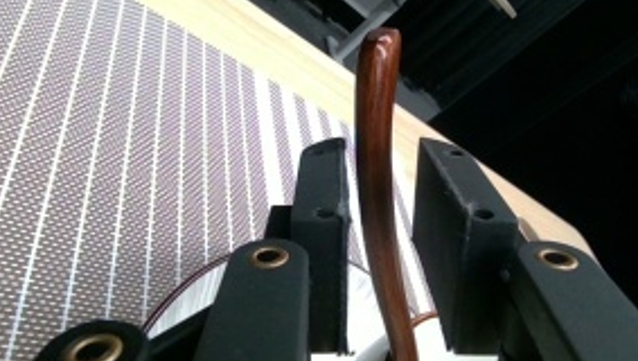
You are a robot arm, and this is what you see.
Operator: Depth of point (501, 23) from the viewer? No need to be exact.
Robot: 2491 millimeters
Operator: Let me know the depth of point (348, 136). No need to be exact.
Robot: 365 millimeters
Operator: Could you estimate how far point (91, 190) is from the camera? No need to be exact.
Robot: 187 millimeters
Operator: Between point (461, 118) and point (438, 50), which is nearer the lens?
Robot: point (461, 118)
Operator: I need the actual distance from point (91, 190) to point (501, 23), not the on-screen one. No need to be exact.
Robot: 2664 millimeters
